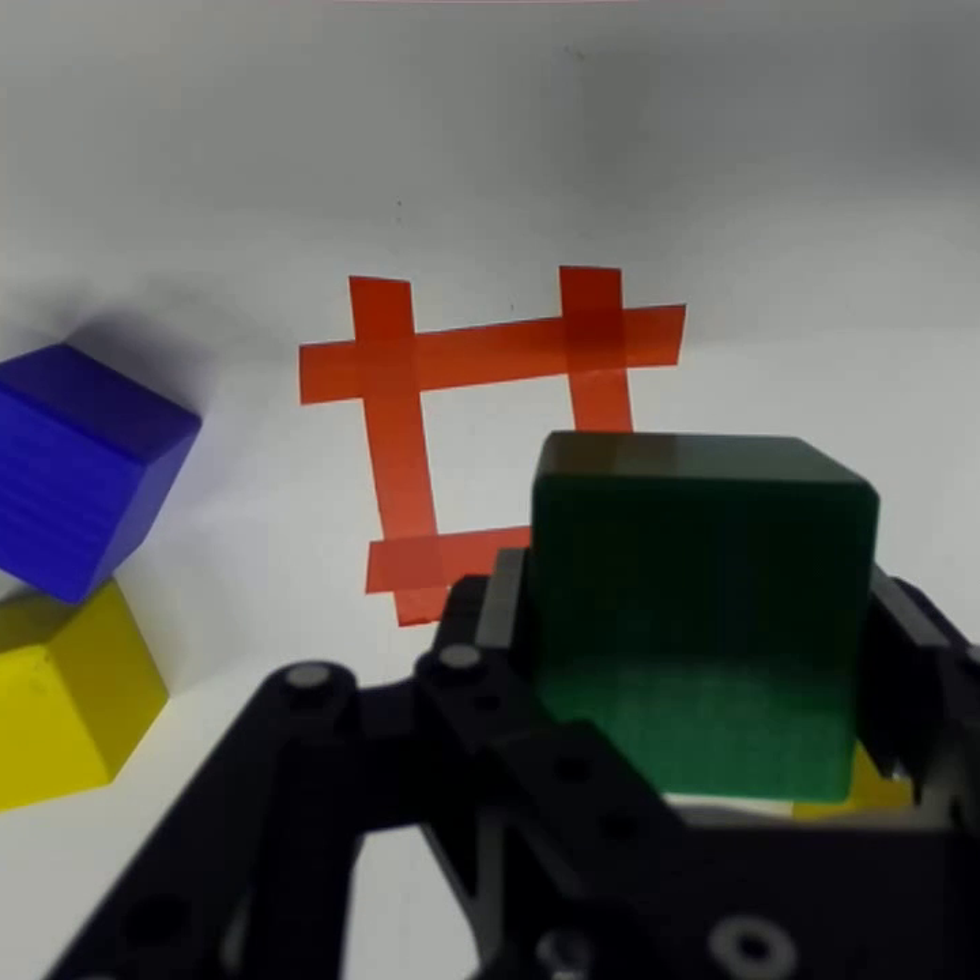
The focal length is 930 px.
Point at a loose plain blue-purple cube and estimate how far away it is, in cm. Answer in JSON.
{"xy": [25, 482], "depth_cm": 25.0}
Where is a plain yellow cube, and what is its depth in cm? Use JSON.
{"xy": [25, 709], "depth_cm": 27.1}
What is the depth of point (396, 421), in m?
0.295
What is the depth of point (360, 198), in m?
0.274
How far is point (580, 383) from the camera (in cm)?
29.0
